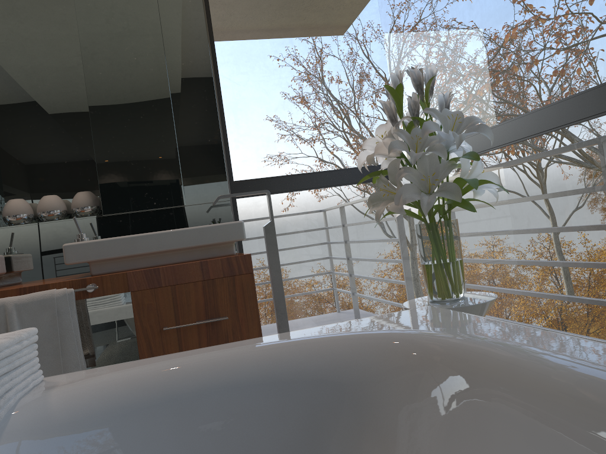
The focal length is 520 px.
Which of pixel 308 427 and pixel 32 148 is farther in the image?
pixel 32 148

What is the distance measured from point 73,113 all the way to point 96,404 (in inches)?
80.5

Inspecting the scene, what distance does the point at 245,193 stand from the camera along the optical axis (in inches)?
96.3

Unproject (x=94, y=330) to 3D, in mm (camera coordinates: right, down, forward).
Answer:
(-849, 442, 2135)

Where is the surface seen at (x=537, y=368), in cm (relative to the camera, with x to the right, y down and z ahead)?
(38, 24, 86)

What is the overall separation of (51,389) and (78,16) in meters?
2.05

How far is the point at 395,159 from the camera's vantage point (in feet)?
5.51

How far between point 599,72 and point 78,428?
11.2ft

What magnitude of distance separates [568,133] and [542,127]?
1056cm

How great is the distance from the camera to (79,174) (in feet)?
9.01

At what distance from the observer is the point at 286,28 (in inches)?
327

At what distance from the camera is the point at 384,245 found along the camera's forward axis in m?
5.51

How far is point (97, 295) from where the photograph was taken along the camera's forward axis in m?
2.10

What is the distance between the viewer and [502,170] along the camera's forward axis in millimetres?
4112

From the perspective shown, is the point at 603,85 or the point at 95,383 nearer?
the point at 95,383

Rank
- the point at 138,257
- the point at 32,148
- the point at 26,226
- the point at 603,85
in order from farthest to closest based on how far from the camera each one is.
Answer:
the point at 32,148 > the point at 26,226 > the point at 138,257 > the point at 603,85

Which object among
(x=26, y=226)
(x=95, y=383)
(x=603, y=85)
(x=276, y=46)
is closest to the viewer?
(x=95, y=383)

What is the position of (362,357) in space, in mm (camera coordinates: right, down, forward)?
(137, 312, 1208)

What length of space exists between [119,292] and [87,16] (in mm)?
1407

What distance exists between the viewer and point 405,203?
158cm

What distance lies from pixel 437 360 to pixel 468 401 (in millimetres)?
121

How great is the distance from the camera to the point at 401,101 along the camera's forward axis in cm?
176

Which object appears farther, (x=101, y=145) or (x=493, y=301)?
(x=101, y=145)
